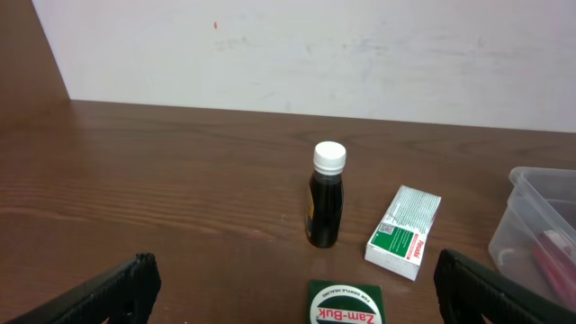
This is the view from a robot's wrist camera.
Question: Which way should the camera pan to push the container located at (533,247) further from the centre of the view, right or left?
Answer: Left

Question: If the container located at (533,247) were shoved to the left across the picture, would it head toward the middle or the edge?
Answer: The middle

